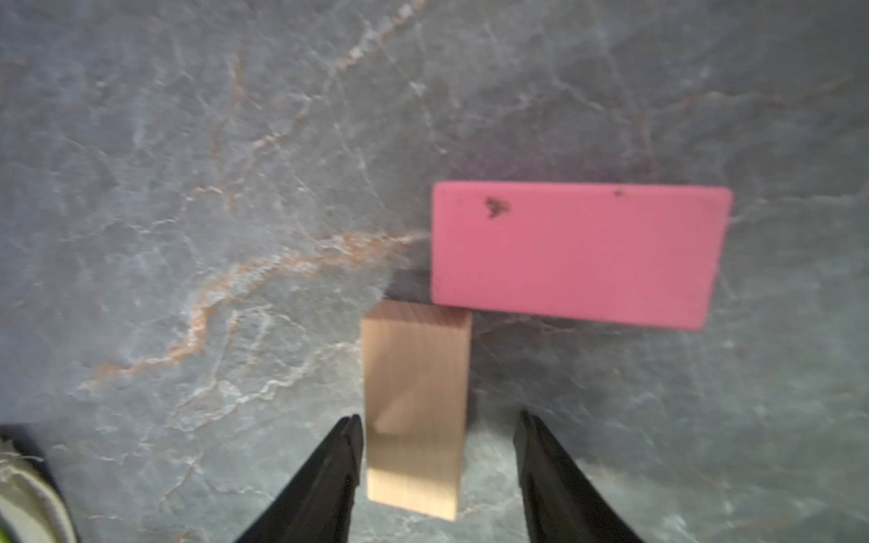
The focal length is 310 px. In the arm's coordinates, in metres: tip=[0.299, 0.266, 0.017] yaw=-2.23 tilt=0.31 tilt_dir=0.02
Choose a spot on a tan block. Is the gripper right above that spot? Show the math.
Tan block: at (414, 409)
Where the gripper would land: (437, 439)
Error right in the picture ≈ -0.004 m
Error up in the picture ≈ 0.016 m
Picture right, in the arm's axes = (cos(yaw), sin(yaw)) = (cos(-2.23), sin(-2.23)) = (-0.612, -0.790)
Picture up, in the arm's axes = (-sin(yaw), cos(yaw)) = (0.790, -0.612)
Move = error right × picture right + error up × picture up = -0.004 × (-0.612, -0.790) + 0.016 × (0.790, -0.612) = (0.015, -0.007) m
Target = tip + move = (0.299, 0.266) + (0.015, -0.007) = (0.314, 0.259) m
Distance to move = √(0.015² + (-0.007)²) = 0.017 m
Lined up (within 0.02 m)? 0.017 < 0.02, so yes
